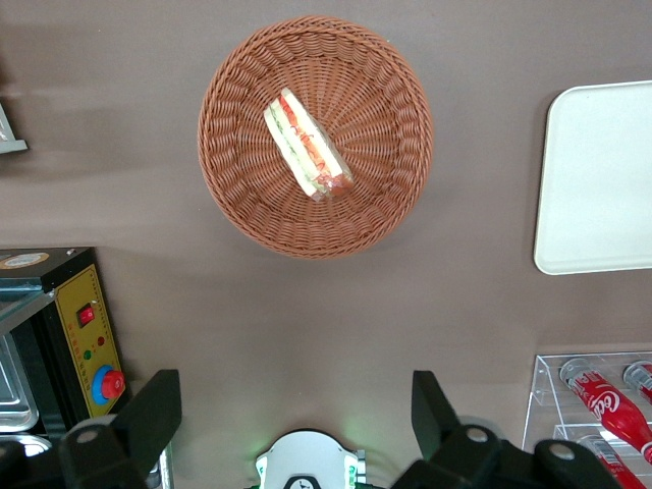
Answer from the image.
### How far in front of the end effector tip, along its axis, is the sandwich located at x=306, y=148 in inches? Round it.
12

### Looking at the gripper, is the round reddish-brown wicker basket located at x=234, y=194 off to its left or its right?
left

### Gripper aimed at the sandwich located at x=306, y=148, within 2 in? Write 1 for yes and 0 for no.
0

### Please estimate how far the round reddish-brown wicker basket located at x=234, y=194 lies ahead of the gripper tips along its pointing axis. [inches] Round it.
15

